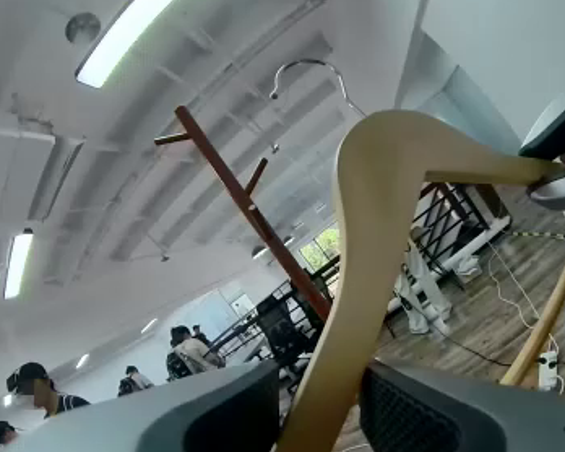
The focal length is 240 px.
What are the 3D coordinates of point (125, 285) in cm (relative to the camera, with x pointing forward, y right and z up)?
(433.7, -305.6, -109.2)

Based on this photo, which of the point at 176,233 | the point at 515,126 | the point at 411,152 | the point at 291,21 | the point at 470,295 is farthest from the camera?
the point at 176,233

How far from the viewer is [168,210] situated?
421.9 centimetres

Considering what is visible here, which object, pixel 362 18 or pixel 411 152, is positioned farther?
pixel 362 18

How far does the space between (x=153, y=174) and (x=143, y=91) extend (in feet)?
4.929

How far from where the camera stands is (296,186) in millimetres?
5279

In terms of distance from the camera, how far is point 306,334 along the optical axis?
2.896 metres

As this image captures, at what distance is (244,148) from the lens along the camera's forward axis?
14.185 feet

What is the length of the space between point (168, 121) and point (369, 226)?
3.137m

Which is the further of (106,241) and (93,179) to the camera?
(106,241)

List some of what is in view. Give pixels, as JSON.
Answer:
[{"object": "rack", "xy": [239, 184]}, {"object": "hanger", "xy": [349, 270]}]

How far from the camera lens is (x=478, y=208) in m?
2.490

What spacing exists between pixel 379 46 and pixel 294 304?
11.075 ft

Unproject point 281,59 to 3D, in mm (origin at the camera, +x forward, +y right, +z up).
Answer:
(3170, -60, 2365)

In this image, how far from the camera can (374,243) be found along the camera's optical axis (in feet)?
0.323

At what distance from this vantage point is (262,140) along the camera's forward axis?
441.5 centimetres

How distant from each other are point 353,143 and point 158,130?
315.0 centimetres

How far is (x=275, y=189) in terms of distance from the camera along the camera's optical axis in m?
5.332
